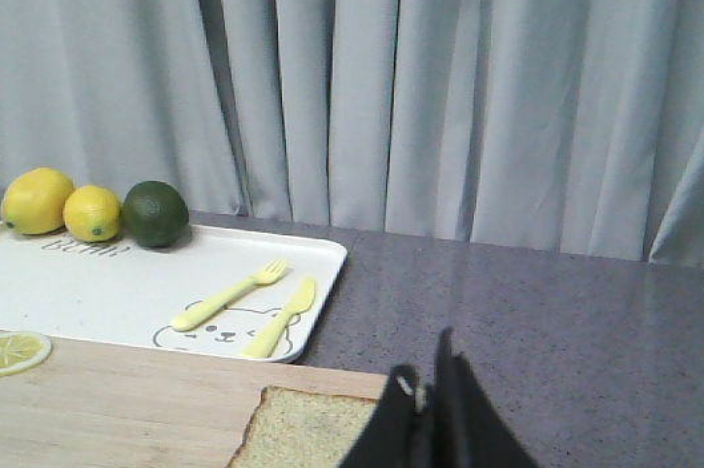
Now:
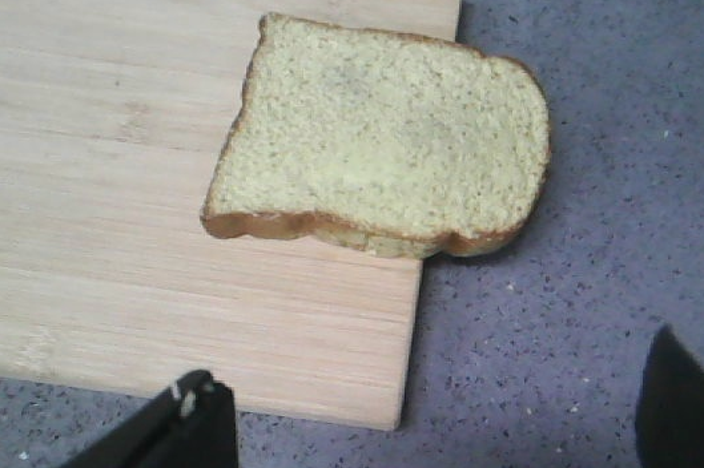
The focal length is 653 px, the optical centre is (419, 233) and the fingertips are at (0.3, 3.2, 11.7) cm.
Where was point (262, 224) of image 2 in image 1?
out of view
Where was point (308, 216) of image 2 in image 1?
out of view
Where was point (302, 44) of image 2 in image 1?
[291, 404]
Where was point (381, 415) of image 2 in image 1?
out of view
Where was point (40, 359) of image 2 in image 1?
out of view
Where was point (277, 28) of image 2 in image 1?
[274, 394]
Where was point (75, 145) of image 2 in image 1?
out of view
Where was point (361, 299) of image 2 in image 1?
out of view
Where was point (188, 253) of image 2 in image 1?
out of view
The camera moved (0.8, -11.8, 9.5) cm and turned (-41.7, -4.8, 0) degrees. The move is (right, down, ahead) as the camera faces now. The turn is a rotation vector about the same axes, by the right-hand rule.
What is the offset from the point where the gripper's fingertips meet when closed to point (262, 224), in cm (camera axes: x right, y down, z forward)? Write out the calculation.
In image 1: out of view, so can't triangulate
Depth ≈ 27.3 cm
Right of the camera = (x - centre x) * depth / focal length = (262 - 419) * 27.3 / 653 = -6.6 cm
Down from the camera = (y - centre y) * depth / focal length = (224 - 233) * 27.3 / 653 = -0.4 cm
From the fingertips = (right, down, depth) - fingertips = (-6.6, -0.4, 27.3) - (0.3, 3.2, 11.7) = (-6.9, -3.6, 15.6) cm
Is that point where the fingertips would close? no
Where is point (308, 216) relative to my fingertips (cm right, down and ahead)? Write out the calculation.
In image 1: out of view, so can't triangulate
Depth ≈ 27.1 cm
Right of the camera = (x - centre x) * depth / focal length = (308 - 419) * 27.1 / 653 = -4.6 cm
Down from the camera = (y - centre y) * depth / focal length = (216 - 233) * 27.1 / 653 = -0.7 cm
From the fingertips = (right, down, depth) - fingertips = (-4.6, -0.7, 27.1) - (0.3, 3.2, 11.7) = (-4.9, -3.9, 15.4) cm
Is that point where the fingertips would close? no
